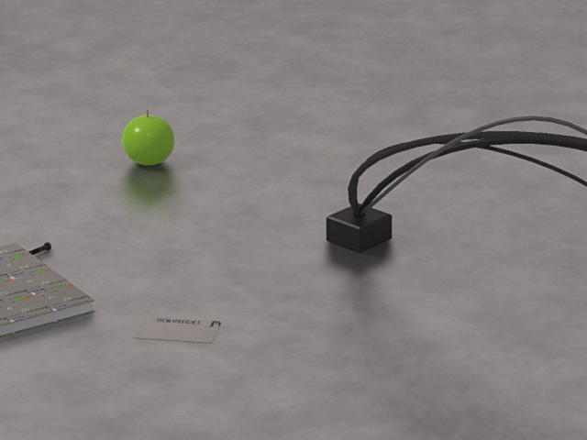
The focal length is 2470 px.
camera-to-spot at pixel <171, 334> distance (feet): 8.7
the spot at pixel <146, 131> camera distance (feet): 10.1
the spot at pixel <382, 222> vs the spot at pixel <577, 71> closest: spot at pixel <382, 222>
the card seen at <177, 329> or the spot at pixel <291, 51> in front: card seen at <177, 329>
